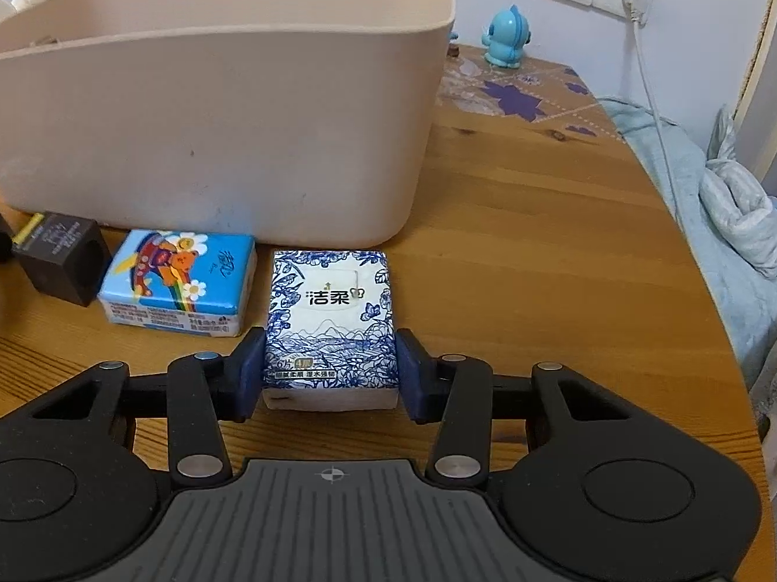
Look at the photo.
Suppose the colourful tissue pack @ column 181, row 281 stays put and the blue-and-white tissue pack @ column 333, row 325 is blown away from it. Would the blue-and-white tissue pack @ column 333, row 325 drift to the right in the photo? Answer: yes
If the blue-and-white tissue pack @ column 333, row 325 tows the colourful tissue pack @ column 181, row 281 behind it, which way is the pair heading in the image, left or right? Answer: right
